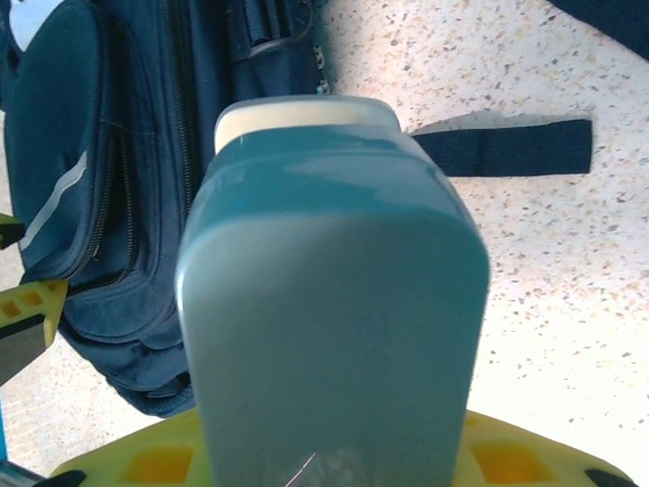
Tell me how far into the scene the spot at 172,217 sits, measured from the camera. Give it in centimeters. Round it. 24
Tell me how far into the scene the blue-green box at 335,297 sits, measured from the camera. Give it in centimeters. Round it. 5
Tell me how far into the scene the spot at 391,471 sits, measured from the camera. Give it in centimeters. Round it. 6
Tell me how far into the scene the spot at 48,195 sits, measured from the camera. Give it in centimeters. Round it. 27
